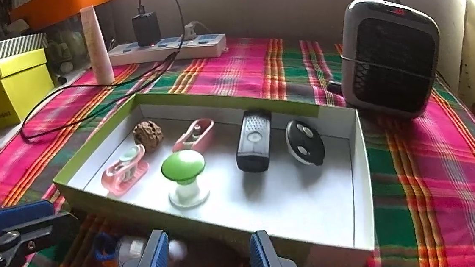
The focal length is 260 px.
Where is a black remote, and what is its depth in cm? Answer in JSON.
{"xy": [254, 137], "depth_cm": 21.8}
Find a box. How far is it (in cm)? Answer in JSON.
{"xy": [315, 213], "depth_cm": 18.2}
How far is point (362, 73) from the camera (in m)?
0.235
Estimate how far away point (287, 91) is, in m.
0.310
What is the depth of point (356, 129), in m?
0.201
